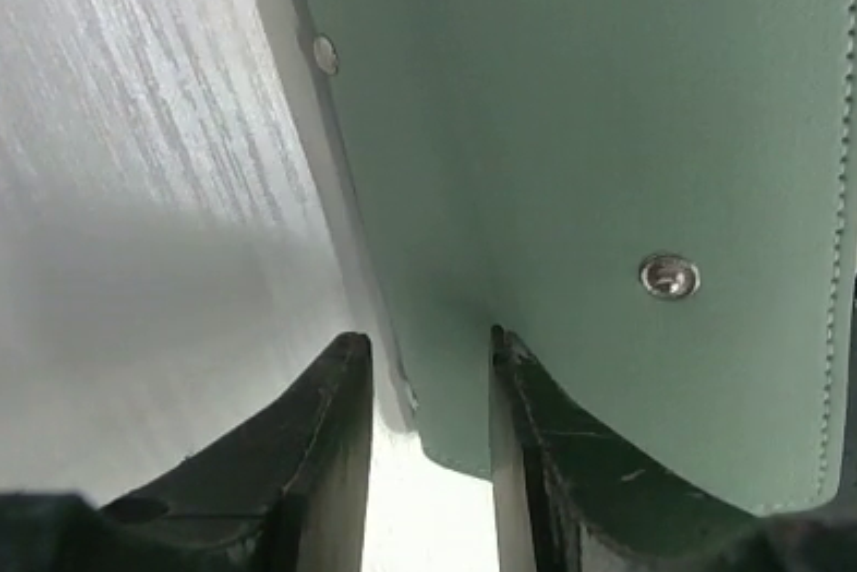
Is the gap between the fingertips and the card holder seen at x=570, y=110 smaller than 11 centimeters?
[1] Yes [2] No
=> 1
